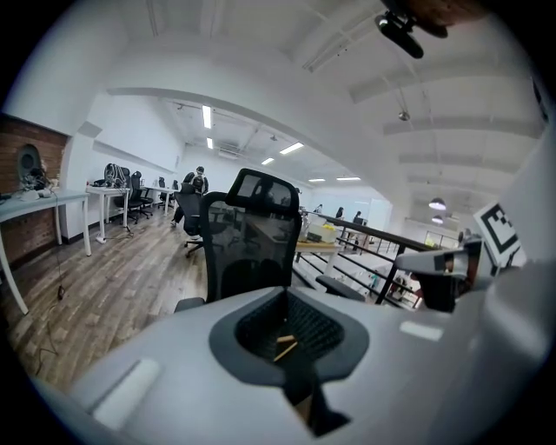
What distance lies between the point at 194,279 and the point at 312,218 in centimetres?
159.6

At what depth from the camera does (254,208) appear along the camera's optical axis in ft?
1.920

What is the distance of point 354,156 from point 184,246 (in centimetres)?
371.3

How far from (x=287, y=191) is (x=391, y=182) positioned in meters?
4.714

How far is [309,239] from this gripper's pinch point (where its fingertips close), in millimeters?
1144

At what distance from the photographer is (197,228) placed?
174.1 centimetres

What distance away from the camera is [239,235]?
21.67 inches

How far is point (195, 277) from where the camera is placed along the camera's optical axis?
1322mm

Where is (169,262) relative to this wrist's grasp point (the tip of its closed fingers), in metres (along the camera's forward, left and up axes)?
(1.256, 1.489, -0.490)

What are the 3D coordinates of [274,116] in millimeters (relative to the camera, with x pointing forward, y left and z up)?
(1522, 107, 1461)

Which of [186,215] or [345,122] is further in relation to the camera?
[345,122]

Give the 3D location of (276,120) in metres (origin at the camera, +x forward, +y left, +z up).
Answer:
(1.549, 0.083, 1.404)

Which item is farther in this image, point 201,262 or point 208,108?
point 208,108

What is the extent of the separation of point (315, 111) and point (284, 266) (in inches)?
94.99

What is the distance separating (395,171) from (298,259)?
4.527m

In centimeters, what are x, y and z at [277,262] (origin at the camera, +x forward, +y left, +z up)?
(66.6, 2.7, -21.6)

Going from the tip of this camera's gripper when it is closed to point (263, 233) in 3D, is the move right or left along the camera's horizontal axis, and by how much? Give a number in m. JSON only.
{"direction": "left", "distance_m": 0.099}

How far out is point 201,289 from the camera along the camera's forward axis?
46.31 inches

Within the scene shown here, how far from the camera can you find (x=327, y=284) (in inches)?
21.37

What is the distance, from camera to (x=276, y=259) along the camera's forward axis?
2.179 ft

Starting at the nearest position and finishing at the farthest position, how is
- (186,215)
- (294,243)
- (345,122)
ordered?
1. (294,243)
2. (186,215)
3. (345,122)

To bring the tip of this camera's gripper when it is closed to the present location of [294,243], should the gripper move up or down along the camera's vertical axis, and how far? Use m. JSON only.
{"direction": "down", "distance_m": 0.071}

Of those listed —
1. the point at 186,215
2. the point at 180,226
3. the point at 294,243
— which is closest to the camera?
the point at 294,243

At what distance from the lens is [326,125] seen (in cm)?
192.7

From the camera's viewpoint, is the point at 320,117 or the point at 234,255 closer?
the point at 234,255

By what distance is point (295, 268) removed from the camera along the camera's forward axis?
200.7cm

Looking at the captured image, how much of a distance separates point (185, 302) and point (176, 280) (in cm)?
134.6
